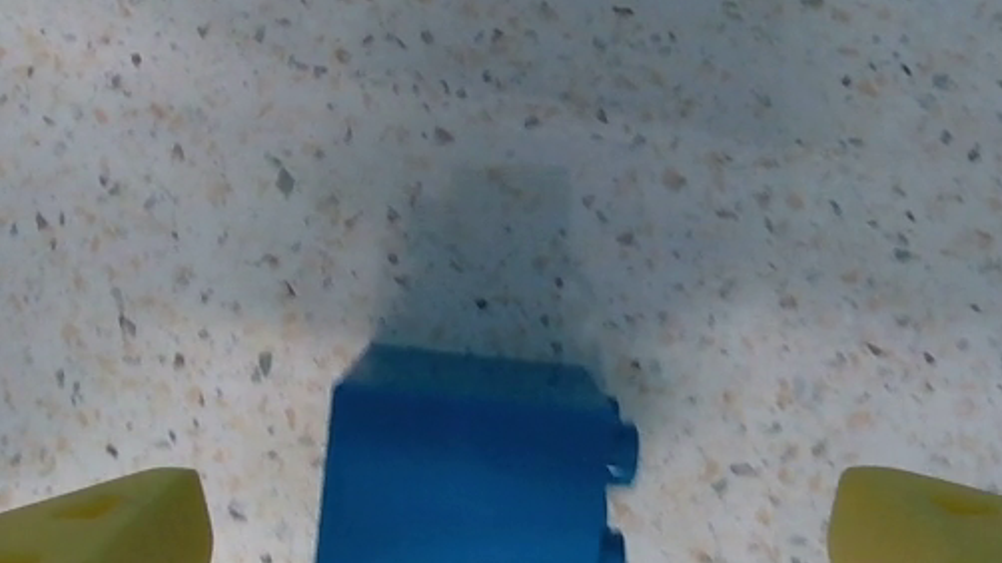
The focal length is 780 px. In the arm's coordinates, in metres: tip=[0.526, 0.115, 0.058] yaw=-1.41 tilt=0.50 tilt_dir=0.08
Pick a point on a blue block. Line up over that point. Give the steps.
Blue block: pixel (462, 496)
Where the gripper would land: (513, 479)
Error right in the image ≈ -0.007 m
Error up in the image ≈ -0.003 m
Image right, in the arm's axes = (cos(yaw), sin(yaw)) = (cos(-1.41), sin(-1.41)) = (0.160, -0.987)
Image up, in the arm's axes = (-sin(yaw), cos(yaw)) = (0.987, 0.160)
Move = error right × image right + error up × image up = -0.007 × (0.160, -0.987) + (-0.003) × (0.987, 0.160) = (-0.004, 0.006) m
Target = tip + move = (0.526, 0.115) + (-0.004, 0.006) = (0.522, 0.121) m
Distance to move = √((-0.004)² + 0.006²) = 0.007 m
Lined up already (within 0.02 m)? 0.007 < 0.02, so yes
